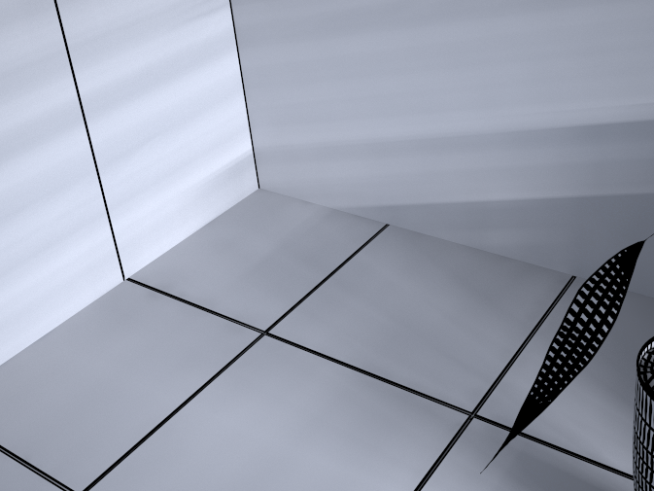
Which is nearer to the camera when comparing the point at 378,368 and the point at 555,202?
the point at 378,368

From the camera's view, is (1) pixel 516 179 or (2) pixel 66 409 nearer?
(2) pixel 66 409

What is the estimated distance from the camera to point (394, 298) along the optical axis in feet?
7.66

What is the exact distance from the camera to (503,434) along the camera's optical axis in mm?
1885

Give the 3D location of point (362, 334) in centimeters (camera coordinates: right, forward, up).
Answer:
(9, 222, -22)

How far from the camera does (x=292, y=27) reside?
249 cm

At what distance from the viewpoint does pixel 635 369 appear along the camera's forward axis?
2.00 m

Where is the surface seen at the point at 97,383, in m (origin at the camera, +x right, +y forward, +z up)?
(-0.56, 2.18, -0.33)

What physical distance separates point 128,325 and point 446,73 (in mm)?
1087

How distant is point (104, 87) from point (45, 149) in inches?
9.2

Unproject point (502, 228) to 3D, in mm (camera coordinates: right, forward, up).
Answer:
(494, 2394, 46)

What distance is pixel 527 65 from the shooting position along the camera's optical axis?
82.2 inches

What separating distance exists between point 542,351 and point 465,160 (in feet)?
1.87

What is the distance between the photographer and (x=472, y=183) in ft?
7.80

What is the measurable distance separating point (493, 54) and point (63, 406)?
1.35 meters

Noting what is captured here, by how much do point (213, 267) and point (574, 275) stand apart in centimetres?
103

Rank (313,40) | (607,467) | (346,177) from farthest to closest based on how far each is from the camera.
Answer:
(346,177), (313,40), (607,467)

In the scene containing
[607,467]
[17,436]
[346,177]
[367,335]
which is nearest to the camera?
[607,467]

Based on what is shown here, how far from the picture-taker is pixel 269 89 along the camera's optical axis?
267 centimetres

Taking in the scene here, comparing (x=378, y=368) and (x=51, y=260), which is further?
(x=51, y=260)

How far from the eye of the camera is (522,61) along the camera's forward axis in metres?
2.09

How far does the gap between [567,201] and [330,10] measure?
2.76 feet

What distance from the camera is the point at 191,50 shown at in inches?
99.0
